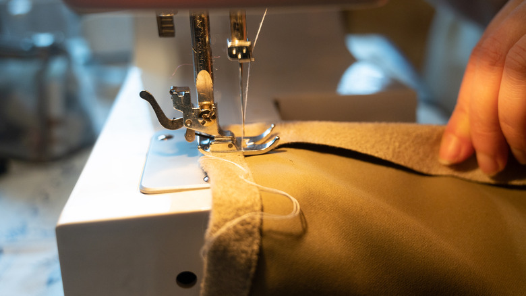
The metal needle plate has a depth from the camera of 17.5 centimetres.
